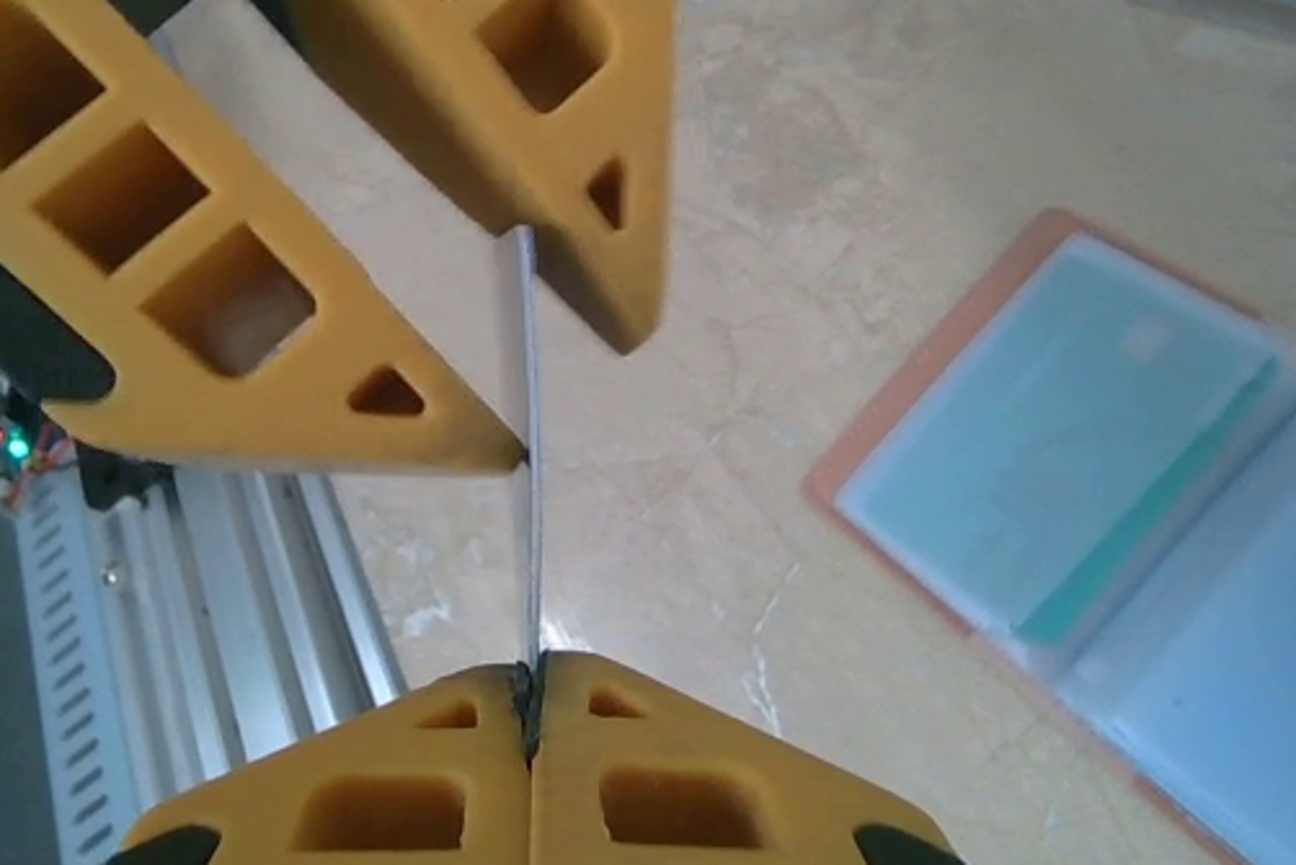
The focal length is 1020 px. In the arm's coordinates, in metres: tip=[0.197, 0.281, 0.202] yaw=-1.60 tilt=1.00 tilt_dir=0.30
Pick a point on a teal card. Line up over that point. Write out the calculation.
Teal card: pixel (1157, 476)
Going straight down, the gripper lands at: (899, 789)
Error right in the image ≈ 0.069 m
Error up in the image ≈ 0.065 m
Image right, in the arm's axes = (cos(yaw), sin(yaw)) = (cos(-1.60), sin(-1.60)) = (-0.029, -1.000)
Image up, in the arm's axes = (-sin(yaw), cos(yaw)) = (1.000, -0.029)
Move = error right × image right + error up × image up = 0.069 × (-0.029, -1.000) + 0.065 × (1.000, -0.029) = (0.063, -0.071) m
New position = tip + move = (0.197, 0.281) + (0.063, -0.071) = (0.260, 0.210) m
Distance to move = √(0.063² + (-0.071)²) = 0.095 m
Already lined up (within 0.02 m)? 0.095 ≥ 0.02, so no
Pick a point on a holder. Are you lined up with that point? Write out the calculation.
Holder: pixel (925, 530)
Going straight down, the gripper lands at: (899, 789)
Error right in the image ≈ 0.016 m
Error up in the image ≈ 0.060 m
Image right, in the arm's axes = (cos(yaw), sin(yaw)) = (cos(-1.60), sin(-1.60)) = (-0.029, -1.000)
Image up, in the arm's axes = (-sin(yaw), cos(yaw)) = (1.000, -0.029)
Move = error right × image right + error up × image up = 0.016 × (-0.029, -1.000) + 0.060 × (1.000, -0.029) = (0.060, -0.018) m
New position = tip + move = (0.197, 0.281) + (0.060, -0.018) = (0.257, 0.263) m
Distance to move = √(0.060² + (-0.018)²) = 0.063 m
Lined up (within 0.02 m)? 0.063 ≥ 0.02, so no
